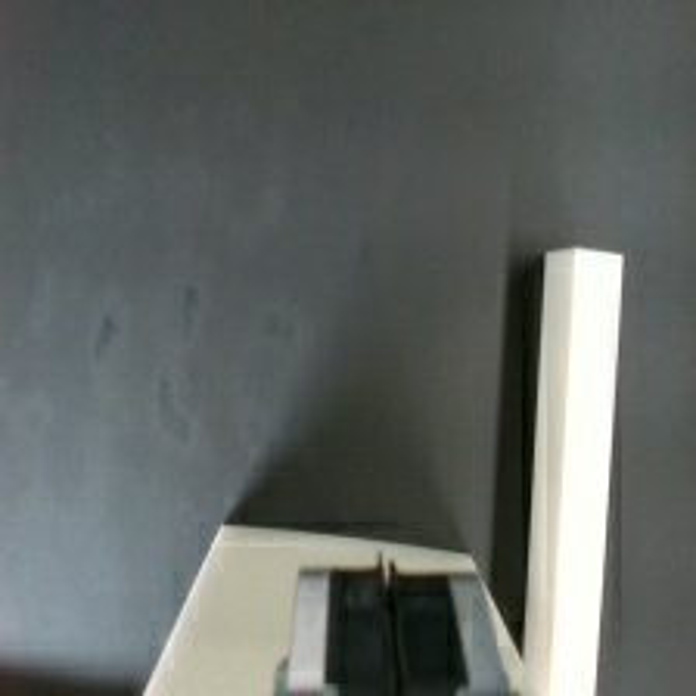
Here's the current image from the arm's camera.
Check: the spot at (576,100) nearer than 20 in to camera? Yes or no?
Yes
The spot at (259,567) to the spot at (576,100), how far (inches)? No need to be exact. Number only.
7
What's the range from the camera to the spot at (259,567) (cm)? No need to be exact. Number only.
15
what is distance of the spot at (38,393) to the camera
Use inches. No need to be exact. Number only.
9
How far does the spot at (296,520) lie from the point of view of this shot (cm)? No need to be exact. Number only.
23
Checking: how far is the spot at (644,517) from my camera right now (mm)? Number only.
239
